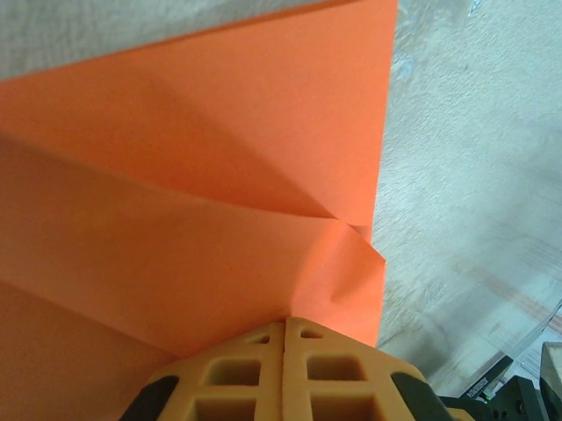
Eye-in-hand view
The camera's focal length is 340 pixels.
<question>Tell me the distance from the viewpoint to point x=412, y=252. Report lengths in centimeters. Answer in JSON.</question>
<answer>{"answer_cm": 11.9}</answer>
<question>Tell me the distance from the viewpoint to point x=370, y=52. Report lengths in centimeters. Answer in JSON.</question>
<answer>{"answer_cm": 6.3}</answer>
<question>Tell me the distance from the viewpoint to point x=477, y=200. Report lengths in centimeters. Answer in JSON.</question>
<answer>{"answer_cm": 13.1}</answer>
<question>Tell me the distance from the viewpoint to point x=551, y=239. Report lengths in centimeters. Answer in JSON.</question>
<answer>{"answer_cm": 25.2}</answer>
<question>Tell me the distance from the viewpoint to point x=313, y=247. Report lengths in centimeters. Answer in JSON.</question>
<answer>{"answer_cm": 8.1}</answer>
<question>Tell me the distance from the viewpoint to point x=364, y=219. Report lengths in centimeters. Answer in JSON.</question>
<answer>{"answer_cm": 8.9}</answer>
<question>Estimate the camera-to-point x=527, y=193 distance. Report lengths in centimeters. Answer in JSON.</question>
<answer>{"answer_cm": 16.5}</answer>
